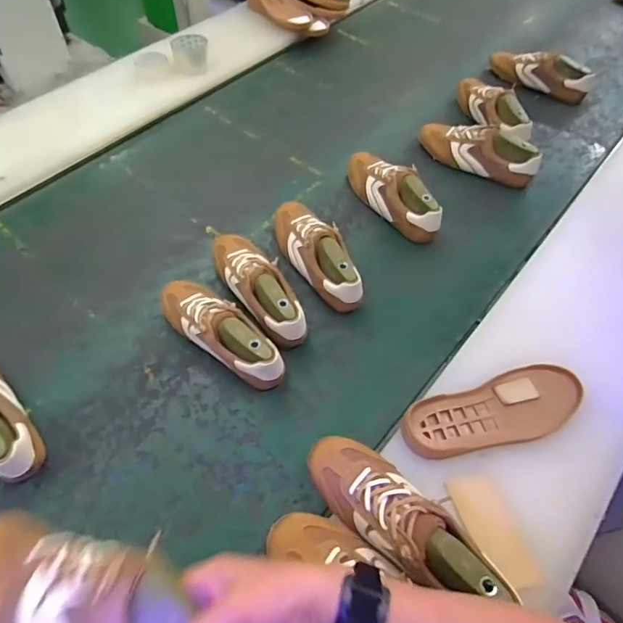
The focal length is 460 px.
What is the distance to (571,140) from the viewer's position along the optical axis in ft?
3.64

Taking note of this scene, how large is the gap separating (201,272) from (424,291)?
1.351 feet

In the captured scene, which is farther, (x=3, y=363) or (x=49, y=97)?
(x=49, y=97)

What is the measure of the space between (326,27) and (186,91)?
1.580ft

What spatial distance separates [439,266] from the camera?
0.88m

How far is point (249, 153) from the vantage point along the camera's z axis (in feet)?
3.40

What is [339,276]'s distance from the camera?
76.8 centimetres

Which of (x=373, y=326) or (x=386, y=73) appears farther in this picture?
(x=386, y=73)

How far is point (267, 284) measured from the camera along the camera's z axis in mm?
733

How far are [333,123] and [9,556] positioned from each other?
997 mm

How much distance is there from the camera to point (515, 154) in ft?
3.18

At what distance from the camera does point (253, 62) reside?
1198mm

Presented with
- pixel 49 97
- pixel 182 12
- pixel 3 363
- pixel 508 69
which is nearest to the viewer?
pixel 3 363

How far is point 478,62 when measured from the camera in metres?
1.33

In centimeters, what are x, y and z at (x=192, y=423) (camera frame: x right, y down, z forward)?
(-17.9, 16.6, 70.5)

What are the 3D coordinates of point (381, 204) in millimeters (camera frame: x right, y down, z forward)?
(141, -218, 937)

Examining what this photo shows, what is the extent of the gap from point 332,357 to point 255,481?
236 millimetres

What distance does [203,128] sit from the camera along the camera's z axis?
3.569 ft

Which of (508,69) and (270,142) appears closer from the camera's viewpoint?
(270,142)

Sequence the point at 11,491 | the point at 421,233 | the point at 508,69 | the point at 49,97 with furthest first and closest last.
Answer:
the point at 508,69
the point at 49,97
the point at 421,233
the point at 11,491

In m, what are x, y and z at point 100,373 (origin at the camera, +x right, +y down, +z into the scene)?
(-0.338, 0.097, 0.740)

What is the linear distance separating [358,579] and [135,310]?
597mm

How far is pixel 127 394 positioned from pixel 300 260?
367mm
